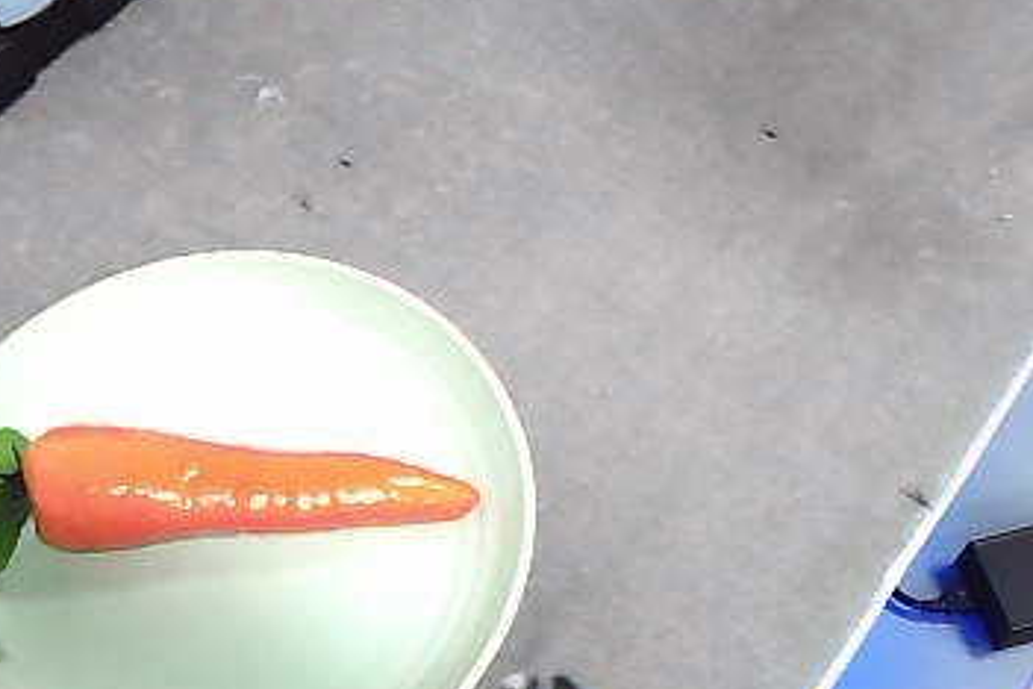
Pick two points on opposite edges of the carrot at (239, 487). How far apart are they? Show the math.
Actual size ≈ 13.7 cm
Edges: (27, 487), (472, 487)
Apparent size = 472 - 27 = 445 px
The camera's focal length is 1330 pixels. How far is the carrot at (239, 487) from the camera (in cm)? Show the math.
Depth = focal length · actual size / apparent size = 1330 · 13.7 / 445 = 40.9 cm
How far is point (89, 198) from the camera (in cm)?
51.0
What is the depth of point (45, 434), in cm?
42.0
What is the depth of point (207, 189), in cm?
51.2
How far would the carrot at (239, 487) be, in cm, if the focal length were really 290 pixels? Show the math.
Depth = focal length · actual size / apparent size = 290 · 13.7 / 445 = 8.9 cm
